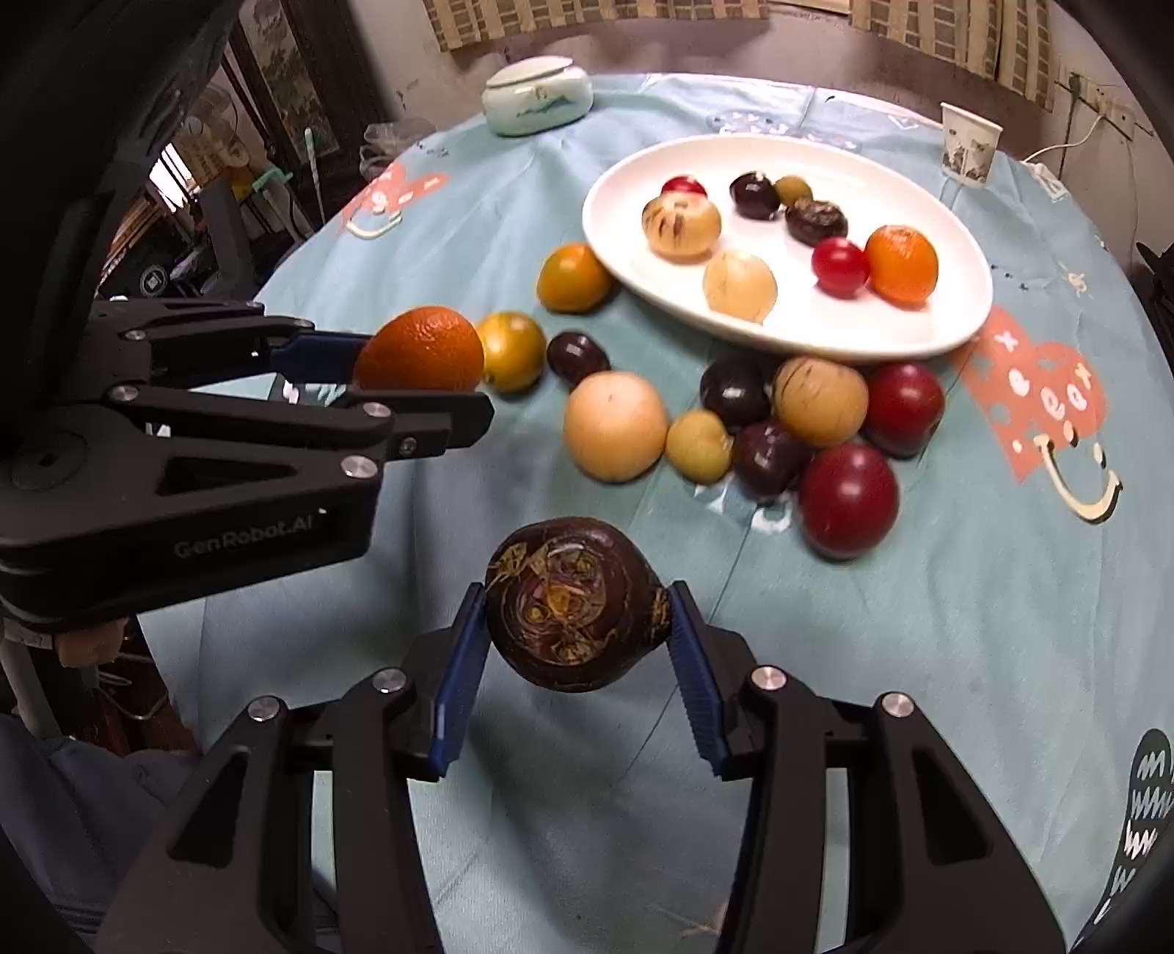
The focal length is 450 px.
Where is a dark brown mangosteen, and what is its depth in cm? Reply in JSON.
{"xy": [574, 604], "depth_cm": 10.1}
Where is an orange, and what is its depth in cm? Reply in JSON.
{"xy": [423, 349], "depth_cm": 12.4}
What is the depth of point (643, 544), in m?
0.172
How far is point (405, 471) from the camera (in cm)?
20.9
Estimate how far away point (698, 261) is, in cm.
23.1
